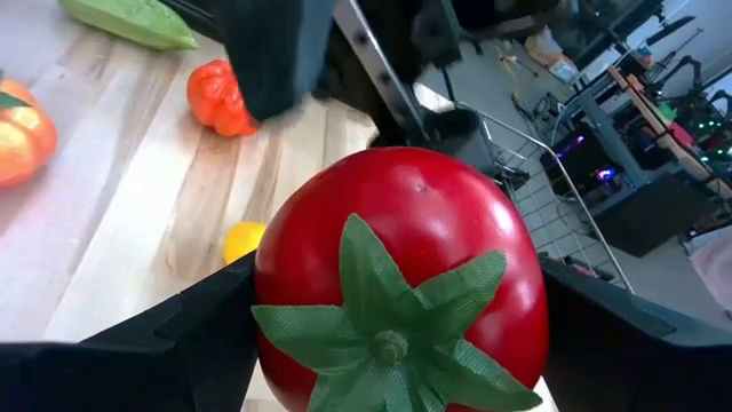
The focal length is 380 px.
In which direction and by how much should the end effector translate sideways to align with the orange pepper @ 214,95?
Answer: My estimate is 15.6cm left.
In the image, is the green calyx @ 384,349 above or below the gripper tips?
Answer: The green calyx @ 384,349 appears below the gripper tips in the image.
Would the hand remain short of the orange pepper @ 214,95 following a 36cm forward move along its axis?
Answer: No
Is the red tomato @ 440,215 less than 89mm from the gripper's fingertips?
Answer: Yes
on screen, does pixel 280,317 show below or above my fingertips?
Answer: In the photo, pixel 280,317 is below the fingertips.
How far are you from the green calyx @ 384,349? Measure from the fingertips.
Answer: It measures 4.3cm.
